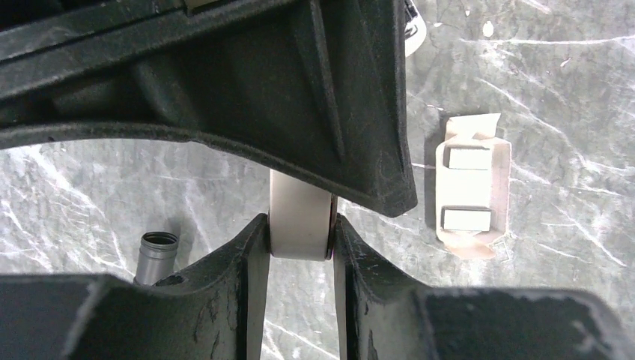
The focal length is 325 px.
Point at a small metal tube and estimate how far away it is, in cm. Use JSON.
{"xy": [153, 256], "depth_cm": 21.0}
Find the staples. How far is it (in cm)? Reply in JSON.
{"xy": [469, 157], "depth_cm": 18.8}
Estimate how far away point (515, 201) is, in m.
0.195
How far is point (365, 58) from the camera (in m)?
0.092
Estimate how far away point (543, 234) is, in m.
0.195
